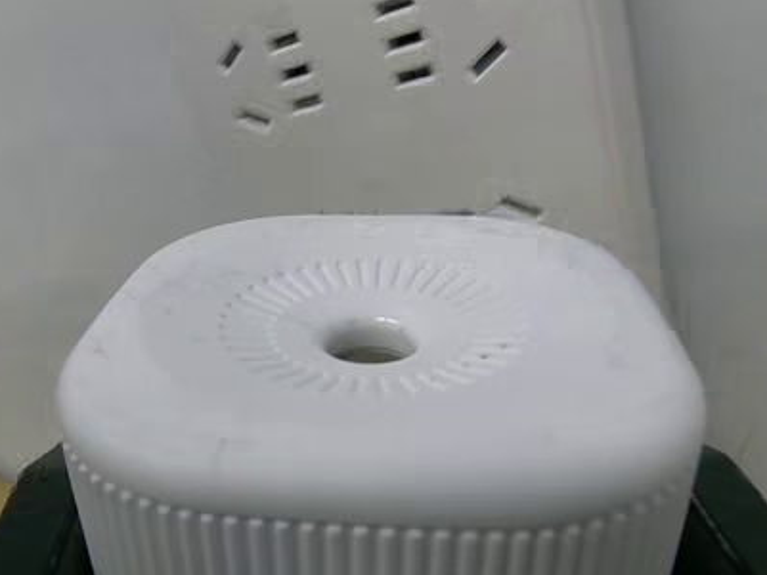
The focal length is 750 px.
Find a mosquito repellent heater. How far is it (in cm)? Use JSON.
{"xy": [383, 451], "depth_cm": 5.6}
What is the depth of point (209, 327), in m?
0.073
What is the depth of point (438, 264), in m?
0.085
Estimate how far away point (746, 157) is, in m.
0.136
